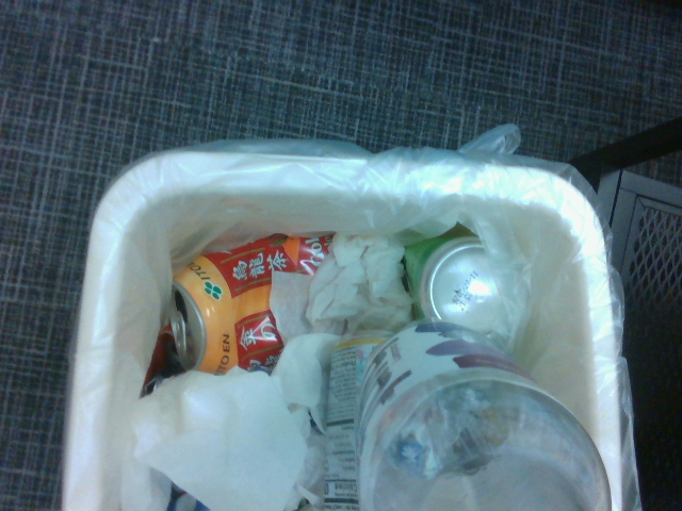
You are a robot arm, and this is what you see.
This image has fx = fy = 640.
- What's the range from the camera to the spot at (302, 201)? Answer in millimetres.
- Around 284 mm
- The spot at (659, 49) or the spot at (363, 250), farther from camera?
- The spot at (659, 49)
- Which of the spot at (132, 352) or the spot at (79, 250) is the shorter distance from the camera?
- The spot at (132, 352)
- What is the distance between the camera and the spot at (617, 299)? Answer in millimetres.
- Around 294 mm
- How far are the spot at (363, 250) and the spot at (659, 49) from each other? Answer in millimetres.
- Around 576 mm
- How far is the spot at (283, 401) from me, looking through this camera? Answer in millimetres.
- Around 317 mm
